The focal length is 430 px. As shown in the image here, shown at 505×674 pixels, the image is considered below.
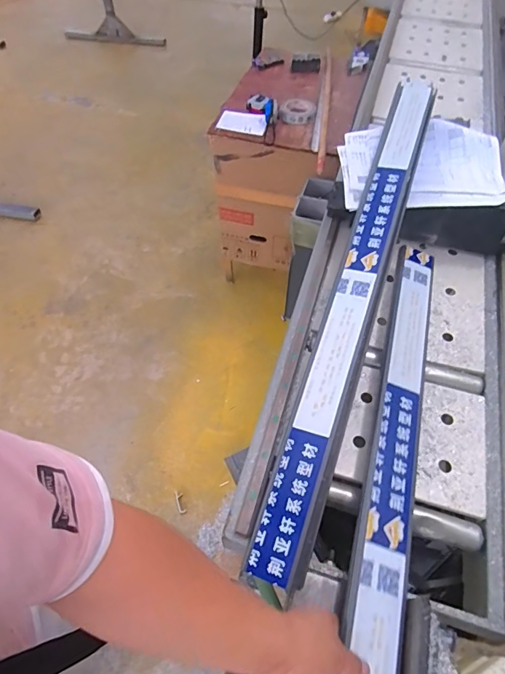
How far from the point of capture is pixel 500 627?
1.745 ft

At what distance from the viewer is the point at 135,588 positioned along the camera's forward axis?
357mm

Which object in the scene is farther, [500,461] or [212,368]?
[212,368]

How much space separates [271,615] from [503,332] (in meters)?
0.635

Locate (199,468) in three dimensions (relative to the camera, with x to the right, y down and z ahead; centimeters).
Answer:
(-17.5, 43.6, 142.8)

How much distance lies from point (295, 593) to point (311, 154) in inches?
45.96

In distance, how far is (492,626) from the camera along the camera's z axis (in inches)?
21.05

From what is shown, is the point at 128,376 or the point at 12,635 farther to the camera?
the point at 128,376

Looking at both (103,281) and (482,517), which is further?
(103,281)

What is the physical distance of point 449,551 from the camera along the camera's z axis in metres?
1.059

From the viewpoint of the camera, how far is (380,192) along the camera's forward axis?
777 mm

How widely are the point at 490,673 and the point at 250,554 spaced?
30.3 cm

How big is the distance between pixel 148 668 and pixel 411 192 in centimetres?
131.3

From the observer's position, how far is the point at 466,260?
89.8 centimetres

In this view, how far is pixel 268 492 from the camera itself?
592 mm

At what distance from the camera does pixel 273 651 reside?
394 mm

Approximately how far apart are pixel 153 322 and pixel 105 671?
45.27 inches

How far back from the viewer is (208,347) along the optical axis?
5.672ft

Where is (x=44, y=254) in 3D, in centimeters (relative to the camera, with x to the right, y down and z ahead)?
(-97.5, -38.7, 201.9)

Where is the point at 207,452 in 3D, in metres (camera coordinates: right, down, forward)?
(-0.151, 0.390, 1.453)

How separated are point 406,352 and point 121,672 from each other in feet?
3.653

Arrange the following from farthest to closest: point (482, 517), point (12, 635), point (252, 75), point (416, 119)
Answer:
point (252, 75), point (416, 119), point (482, 517), point (12, 635)

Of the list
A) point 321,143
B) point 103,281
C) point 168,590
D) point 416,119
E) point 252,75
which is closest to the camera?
point 168,590
